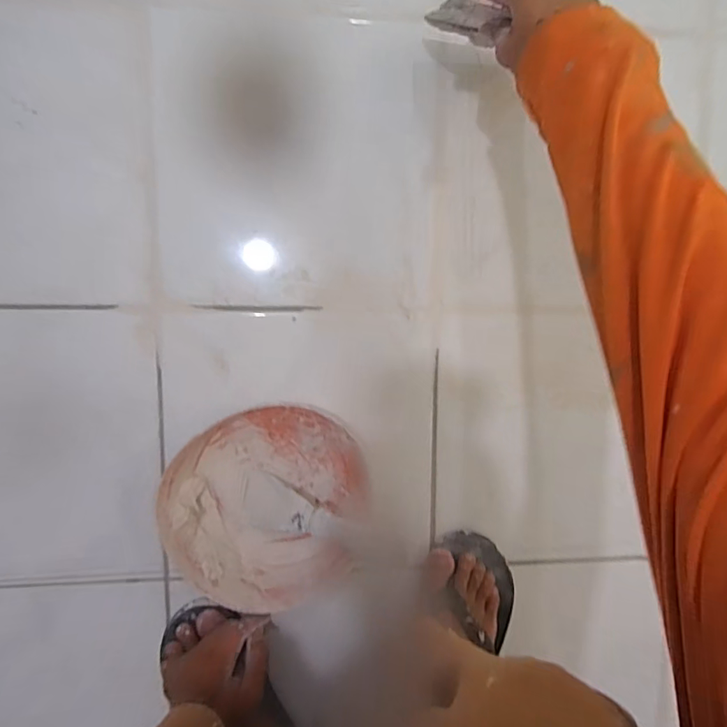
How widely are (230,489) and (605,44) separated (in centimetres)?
51.0

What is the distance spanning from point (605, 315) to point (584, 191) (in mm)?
90

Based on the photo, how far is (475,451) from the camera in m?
0.542

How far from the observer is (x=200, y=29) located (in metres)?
0.462

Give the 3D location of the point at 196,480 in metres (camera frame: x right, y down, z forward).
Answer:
(-0.179, 0.125, 0.496)

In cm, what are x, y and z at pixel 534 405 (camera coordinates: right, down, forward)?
(19.8, 4.8, 53.7)

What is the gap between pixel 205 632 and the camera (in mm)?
493

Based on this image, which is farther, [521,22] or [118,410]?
[118,410]

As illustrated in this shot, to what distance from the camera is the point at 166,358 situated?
1.619 feet

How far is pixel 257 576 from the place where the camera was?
506mm

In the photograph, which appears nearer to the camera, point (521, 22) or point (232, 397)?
point (521, 22)

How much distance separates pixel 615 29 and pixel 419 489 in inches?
17.49

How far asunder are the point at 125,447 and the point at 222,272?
21.5 centimetres

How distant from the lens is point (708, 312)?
240mm

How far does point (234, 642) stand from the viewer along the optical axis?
46.1 centimetres

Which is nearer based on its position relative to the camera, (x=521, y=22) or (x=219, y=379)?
(x=521, y=22)

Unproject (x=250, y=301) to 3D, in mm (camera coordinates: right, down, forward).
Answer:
(-121, -66, 496)

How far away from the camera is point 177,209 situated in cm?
47.5

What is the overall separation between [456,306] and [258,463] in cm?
28.0

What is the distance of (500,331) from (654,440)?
28.6cm

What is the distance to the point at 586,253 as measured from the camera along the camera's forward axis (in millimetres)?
313
